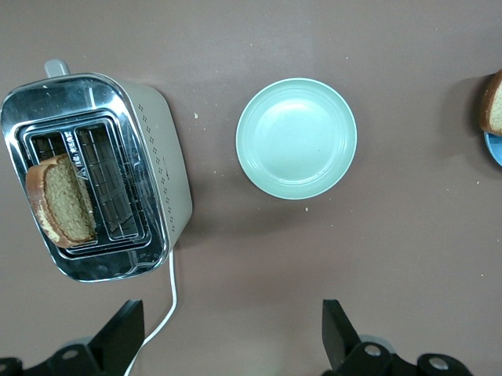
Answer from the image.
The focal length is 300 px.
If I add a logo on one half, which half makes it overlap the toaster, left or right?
left

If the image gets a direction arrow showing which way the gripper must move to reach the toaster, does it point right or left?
left

